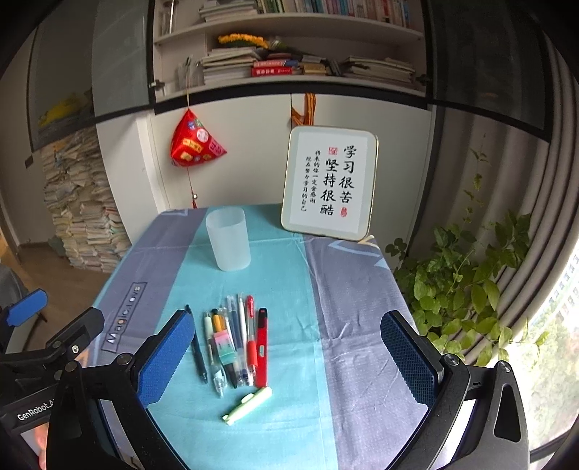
Which one's nearer, the green highlighter at pixel x=248, y=405 or the teal cloth at pixel x=282, y=275? Answer: green highlighter
is the frosted cup at pixel x=229, y=240 closer than 17cm to the camera
Return a boolean. Answer: False
For this image, determine the depth of the spot at x=414, y=228. Report lengths in cm. Digits only. Answer: 91.2
Find the distance between the spot at x=279, y=358 and the camera. Report lengths in cm. Digits only. Answer: 26.5
Less than 60cm between the lens and the spot at x=270, y=261? Return a boolean. Answer: True
Depth to the spot at x=289, y=320, please. Report lengths in cm. Digits only. Answer: 31.4
From this vantage point, how far off is the spot at x=231, y=418? Report lengths in cm. Digits only. Answer: 19.1
Estimate depth: the spot at x=225, y=133. Report lengths in cm. Digits only. Answer: 67.4
